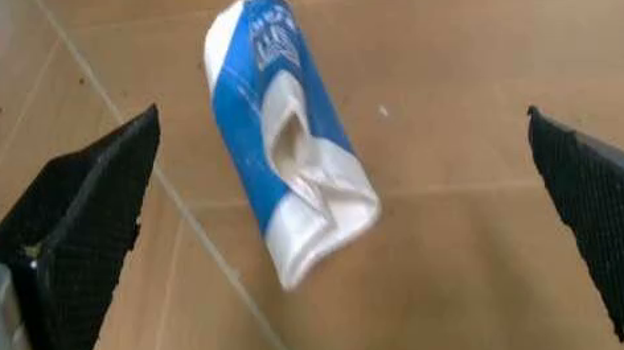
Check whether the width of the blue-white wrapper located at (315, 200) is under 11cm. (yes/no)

Yes.

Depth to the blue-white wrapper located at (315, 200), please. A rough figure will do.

I'd estimate 21cm.

